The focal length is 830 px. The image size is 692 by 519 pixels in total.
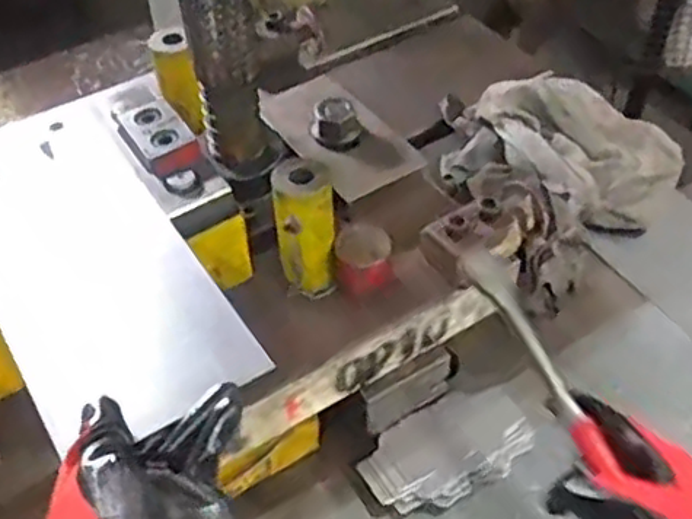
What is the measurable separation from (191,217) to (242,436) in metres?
0.152

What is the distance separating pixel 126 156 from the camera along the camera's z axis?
57.8 cm

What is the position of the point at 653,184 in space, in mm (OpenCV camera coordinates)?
(302, -74, 823)

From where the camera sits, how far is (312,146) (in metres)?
0.686

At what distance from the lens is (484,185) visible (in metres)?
0.853

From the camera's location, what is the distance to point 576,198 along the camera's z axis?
2.582ft

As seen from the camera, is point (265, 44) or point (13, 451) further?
point (265, 44)

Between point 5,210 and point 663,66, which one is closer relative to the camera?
point 5,210

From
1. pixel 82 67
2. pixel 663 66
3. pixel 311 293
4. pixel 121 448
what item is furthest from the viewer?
pixel 663 66

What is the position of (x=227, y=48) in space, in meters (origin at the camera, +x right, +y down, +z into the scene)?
(-0.079, -0.141, 0.552)

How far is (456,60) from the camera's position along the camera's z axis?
110.6 cm

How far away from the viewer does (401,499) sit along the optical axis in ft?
1.990

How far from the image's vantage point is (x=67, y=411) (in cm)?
44.2

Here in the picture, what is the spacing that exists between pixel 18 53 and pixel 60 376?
5.752ft

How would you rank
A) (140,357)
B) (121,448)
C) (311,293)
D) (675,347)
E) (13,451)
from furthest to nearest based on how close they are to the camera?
1. (675,347)
2. (311,293)
3. (13,451)
4. (140,357)
5. (121,448)

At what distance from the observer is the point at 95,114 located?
0.616 metres

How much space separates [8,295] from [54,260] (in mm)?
38

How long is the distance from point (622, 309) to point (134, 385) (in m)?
0.473

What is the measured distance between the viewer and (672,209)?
2.678 feet

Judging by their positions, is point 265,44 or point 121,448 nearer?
point 121,448

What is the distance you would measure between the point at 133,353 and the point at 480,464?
0.957ft

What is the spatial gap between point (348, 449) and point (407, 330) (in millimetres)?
125

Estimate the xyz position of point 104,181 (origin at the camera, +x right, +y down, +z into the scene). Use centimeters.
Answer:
(-16.8, -5.4, 56.8)
